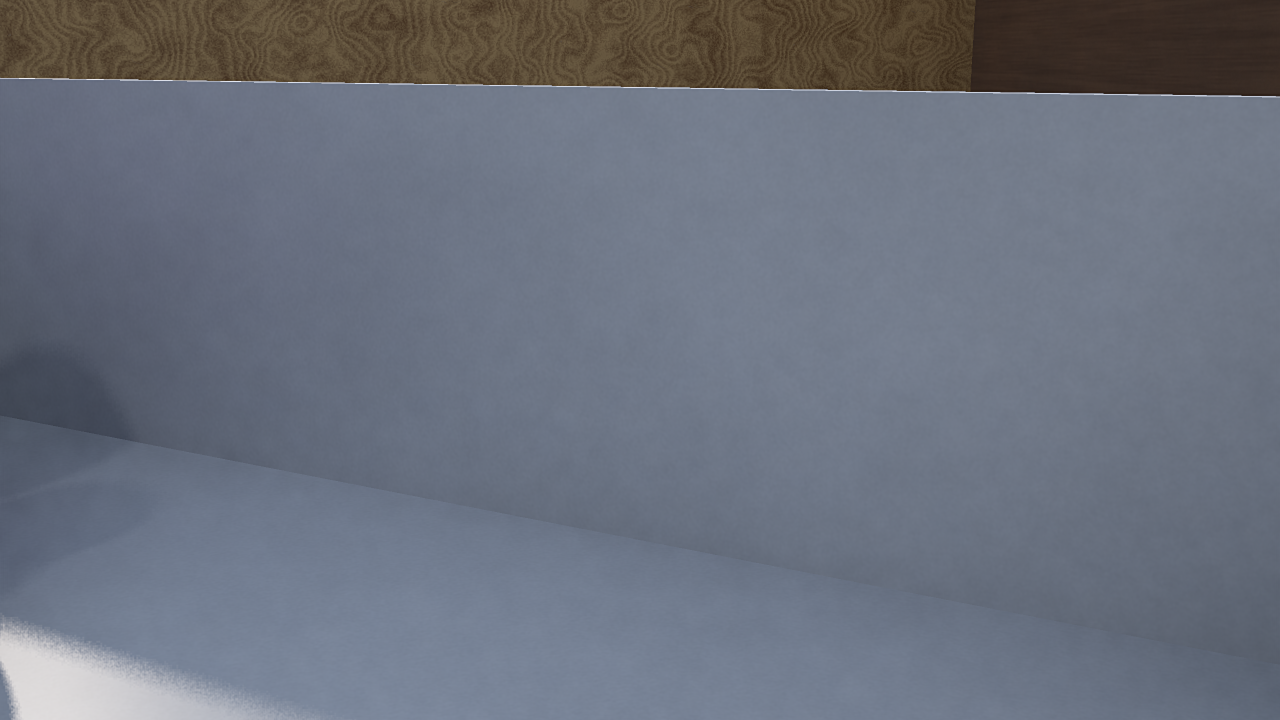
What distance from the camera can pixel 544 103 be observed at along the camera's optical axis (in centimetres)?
21.0

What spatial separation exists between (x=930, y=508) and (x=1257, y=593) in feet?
0.143

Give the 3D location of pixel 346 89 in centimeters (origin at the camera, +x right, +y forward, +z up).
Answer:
(-5.0, 22.9, 4.6)

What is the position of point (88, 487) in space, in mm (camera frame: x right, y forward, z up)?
(-100, 242, -23)

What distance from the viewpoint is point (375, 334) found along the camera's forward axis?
23.6 centimetres

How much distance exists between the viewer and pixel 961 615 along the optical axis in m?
0.188

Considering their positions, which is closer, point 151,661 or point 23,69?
point 151,661

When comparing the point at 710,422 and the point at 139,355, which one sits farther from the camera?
the point at 139,355

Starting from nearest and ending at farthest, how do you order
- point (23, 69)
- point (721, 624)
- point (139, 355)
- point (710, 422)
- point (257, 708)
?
point (257, 708), point (721, 624), point (710, 422), point (139, 355), point (23, 69)

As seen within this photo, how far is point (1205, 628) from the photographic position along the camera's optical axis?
17.7 centimetres

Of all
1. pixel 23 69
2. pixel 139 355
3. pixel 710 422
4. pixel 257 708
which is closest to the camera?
pixel 257 708

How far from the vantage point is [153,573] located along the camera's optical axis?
20.1 centimetres

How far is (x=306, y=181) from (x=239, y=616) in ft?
0.277

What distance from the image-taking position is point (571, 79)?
1263 mm

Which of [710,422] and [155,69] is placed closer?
[710,422]

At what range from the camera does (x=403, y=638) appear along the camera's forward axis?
0.179m

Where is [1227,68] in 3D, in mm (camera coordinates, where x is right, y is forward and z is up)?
(451, 1025, 224)

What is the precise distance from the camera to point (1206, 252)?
168 mm

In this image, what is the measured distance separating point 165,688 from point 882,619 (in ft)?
0.311

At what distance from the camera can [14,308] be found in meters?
0.282

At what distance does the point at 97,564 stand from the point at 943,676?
0.127 metres

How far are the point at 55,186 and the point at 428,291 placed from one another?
94 millimetres
